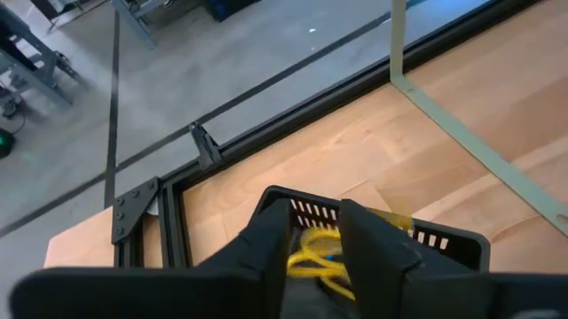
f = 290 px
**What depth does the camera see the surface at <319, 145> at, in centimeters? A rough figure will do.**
31 cm.

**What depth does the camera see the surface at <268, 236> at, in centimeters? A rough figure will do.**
7 cm.

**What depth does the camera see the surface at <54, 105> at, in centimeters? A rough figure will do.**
259 cm.

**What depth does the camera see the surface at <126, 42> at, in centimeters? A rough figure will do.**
285 cm.

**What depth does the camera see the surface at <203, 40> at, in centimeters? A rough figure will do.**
234 cm.

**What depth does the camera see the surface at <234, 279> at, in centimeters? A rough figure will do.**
4 cm.

